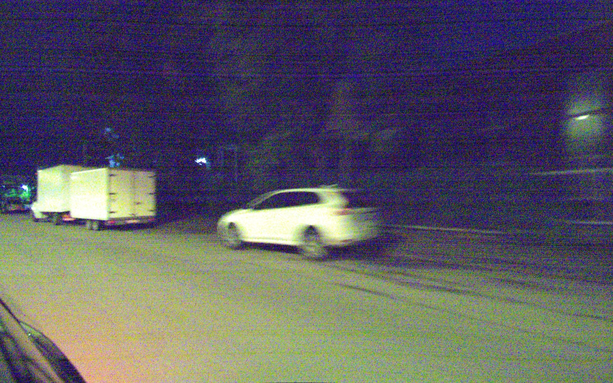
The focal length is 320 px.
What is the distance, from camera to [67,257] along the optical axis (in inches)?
324

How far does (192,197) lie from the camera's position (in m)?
20.4

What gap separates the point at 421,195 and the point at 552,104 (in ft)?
26.3

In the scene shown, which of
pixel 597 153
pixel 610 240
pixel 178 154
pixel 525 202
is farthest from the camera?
pixel 178 154

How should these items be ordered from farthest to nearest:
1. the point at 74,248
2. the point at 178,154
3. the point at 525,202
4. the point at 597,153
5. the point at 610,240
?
1. the point at 178,154
2. the point at 597,153
3. the point at 74,248
4. the point at 525,202
5. the point at 610,240

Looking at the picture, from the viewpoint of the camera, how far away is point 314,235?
23.6 ft

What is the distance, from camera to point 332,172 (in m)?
12.5

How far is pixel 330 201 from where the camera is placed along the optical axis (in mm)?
7087

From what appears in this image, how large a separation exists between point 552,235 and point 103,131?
26.2 meters

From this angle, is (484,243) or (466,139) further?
(466,139)

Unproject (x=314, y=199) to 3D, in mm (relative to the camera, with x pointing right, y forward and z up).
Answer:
(296, 7371, -206)

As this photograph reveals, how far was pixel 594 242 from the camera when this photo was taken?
24.4 ft

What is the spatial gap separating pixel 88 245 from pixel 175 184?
9.01m

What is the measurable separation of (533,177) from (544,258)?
8.67 feet

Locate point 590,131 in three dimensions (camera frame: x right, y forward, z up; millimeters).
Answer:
(11175, 12338, 2216)

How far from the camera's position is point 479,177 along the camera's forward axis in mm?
9025

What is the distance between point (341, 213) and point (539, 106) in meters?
12.0

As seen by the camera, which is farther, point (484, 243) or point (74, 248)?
point (74, 248)

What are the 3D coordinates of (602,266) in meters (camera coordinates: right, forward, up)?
(5.41, 5.73, -1.32)

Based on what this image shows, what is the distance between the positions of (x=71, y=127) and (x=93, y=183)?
13.5m

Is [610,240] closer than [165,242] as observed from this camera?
Yes

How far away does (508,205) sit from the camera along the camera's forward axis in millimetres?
8457

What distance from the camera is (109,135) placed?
88.4 feet
